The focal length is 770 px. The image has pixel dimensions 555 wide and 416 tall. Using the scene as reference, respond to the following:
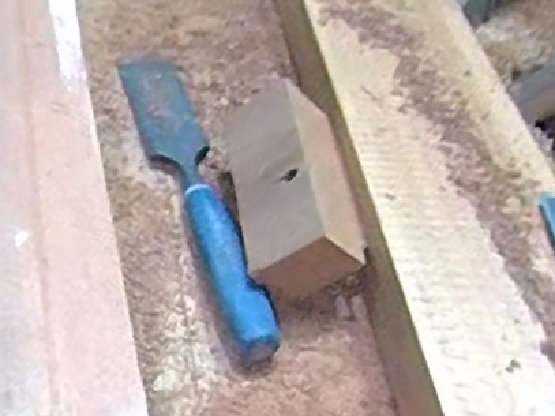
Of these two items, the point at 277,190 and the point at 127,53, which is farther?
the point at 127,53

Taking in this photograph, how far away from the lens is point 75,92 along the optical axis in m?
0.422

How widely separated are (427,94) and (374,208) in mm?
92

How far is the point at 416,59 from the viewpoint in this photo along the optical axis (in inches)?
18.15

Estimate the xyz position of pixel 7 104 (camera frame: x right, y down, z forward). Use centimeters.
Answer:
(-14.5, -5.6, 40.1)

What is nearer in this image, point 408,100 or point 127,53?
point 408,100

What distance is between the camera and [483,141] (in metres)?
0.429

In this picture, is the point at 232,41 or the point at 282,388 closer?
the point at 282,388

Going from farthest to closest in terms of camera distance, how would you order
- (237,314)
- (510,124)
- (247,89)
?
(247,89) > (510,124) > (237,314)

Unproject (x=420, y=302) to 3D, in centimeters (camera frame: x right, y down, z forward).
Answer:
(6.3, 4.2, 34.9)

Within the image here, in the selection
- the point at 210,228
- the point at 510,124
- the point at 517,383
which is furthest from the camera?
the point at 510,124

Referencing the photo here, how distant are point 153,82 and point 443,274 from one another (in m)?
0.239

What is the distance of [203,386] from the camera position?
0.369 meters

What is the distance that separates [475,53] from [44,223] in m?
0.286

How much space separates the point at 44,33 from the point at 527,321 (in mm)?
310

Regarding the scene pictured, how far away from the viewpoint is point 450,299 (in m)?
0.353

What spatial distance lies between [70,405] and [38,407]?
0.041 feet

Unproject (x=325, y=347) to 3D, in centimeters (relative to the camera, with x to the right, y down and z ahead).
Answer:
(2.3, 6.9, 38.9)

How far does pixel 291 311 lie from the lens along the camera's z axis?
1.306ft

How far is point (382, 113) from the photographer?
16.94 inches

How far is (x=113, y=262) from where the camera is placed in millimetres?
353

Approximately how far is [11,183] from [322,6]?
0.756 feet

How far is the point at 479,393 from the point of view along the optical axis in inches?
12.65
